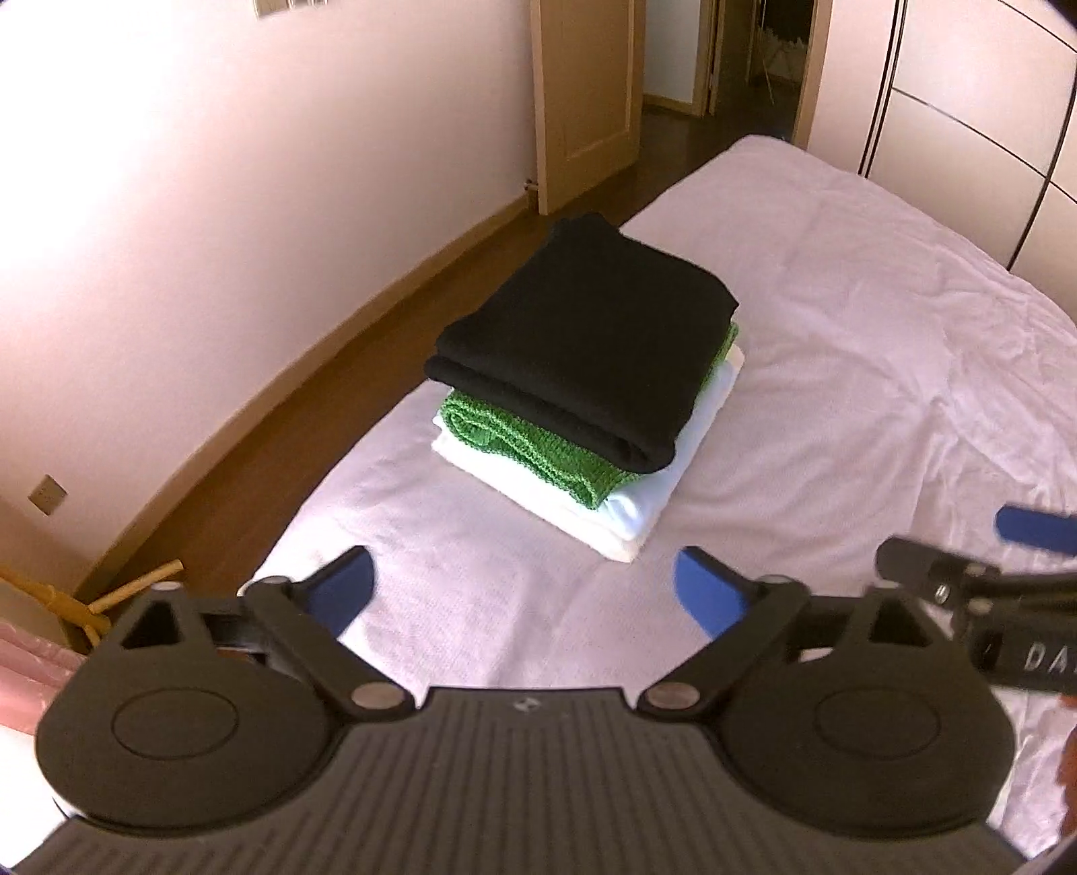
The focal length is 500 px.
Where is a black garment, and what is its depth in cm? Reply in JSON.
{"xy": [600, 341], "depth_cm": 39.8}
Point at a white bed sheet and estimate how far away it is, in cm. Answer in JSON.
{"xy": [907, 390], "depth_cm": 55.3}
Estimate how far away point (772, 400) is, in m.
0.564
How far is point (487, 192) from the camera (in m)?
1.645
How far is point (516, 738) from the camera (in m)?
0.053
